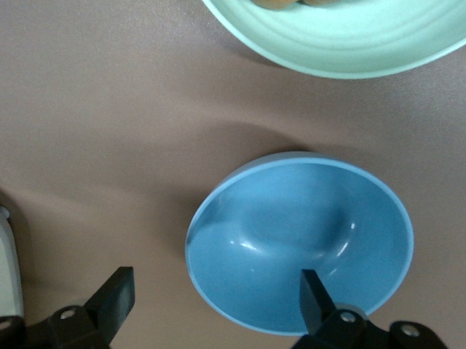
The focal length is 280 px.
Prompt: The blue bowl at (290, 212), left of the hand or right of it?
Response: right

Prompt: How far away is the pale green bowl at (344, 39) from the hand's fingertips?
Response: approx. 16.0cm

Prompt: How much do I need to move up or down, in my own frame, to center the gripper on the blue bowl at (290, 212)?
Response: up by 3.1cm

Prompt: Moving forward 2cm along where it's aimed, does the hand stay short of the blue bowl at (290, 212)? Answer yes or no.
Response: yes

